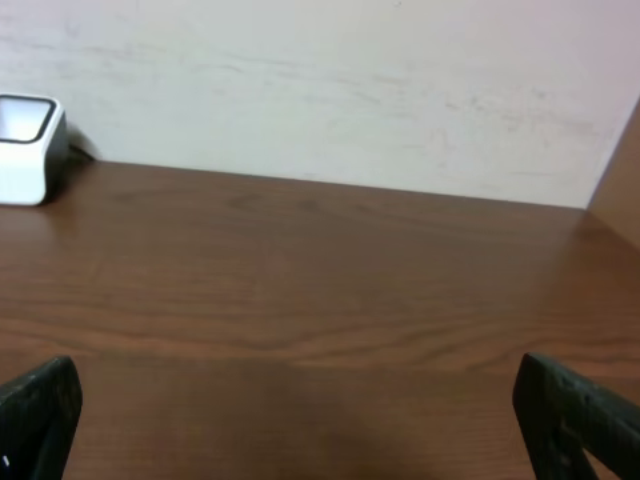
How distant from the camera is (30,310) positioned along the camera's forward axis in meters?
0.320

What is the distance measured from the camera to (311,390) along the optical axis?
1.003 feet

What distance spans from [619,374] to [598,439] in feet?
1.238

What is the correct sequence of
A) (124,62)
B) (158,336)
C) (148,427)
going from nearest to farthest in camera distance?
(148,427)
(158,336)
(124,62)

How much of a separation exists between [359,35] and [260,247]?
0.296 m

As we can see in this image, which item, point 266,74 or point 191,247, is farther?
point 266,74

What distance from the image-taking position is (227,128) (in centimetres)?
57.2

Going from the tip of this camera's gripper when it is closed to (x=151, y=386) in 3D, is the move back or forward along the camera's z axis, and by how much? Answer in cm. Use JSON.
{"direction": "forward", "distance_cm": 18.9}

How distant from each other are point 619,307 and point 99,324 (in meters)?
0.506

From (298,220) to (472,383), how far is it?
26.4 cm

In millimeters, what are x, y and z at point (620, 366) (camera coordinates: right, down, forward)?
(259, 109, 390)

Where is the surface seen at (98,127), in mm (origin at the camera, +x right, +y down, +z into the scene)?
(-292, -148, 547)

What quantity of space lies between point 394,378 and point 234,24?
435mm

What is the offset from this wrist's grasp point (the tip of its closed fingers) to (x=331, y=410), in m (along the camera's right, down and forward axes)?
(0.014, 0.081, 0.200)

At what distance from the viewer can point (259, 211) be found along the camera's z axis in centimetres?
52.1

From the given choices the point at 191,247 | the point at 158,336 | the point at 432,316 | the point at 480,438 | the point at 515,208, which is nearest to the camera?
the point at 480,438

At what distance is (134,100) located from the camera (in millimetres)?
537

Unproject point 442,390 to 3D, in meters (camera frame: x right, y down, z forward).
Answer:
(0.090, 0.112, 0.329)

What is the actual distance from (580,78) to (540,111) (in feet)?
0.205

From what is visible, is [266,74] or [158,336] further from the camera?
[266,74]

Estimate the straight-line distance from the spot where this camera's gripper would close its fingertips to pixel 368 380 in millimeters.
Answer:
242

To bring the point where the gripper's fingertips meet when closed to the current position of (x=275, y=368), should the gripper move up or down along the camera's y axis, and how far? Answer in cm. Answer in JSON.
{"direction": "down", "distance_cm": 6.0}

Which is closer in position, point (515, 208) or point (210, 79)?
point (210, 79)

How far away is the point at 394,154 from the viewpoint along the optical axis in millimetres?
622

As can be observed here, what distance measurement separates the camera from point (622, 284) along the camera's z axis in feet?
1.696

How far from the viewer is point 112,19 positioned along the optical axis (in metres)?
0.488

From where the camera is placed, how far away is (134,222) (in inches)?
17.81
